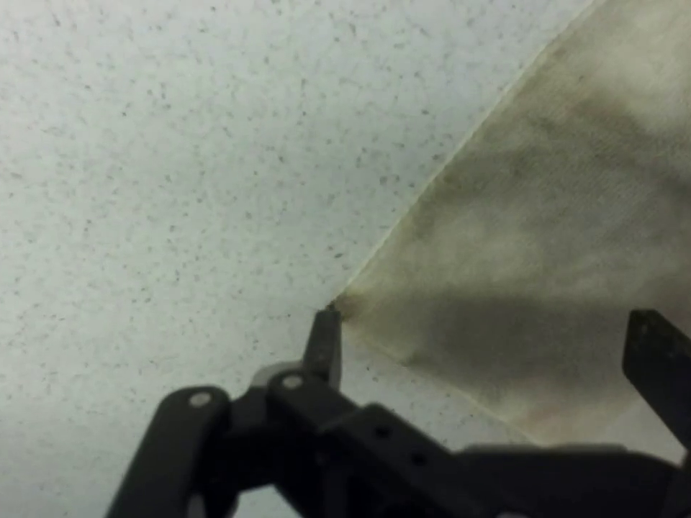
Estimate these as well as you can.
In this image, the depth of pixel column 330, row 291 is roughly 0.22m.
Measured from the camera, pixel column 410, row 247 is 0.21m away.
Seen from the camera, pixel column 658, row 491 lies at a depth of 0.08m.
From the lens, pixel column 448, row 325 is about 0.22m away.
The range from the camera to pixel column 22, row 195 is 0.21m.
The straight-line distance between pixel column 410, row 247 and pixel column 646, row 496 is 0.14m.
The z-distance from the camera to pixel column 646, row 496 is 0.08m.
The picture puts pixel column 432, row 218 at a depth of 0.20m.
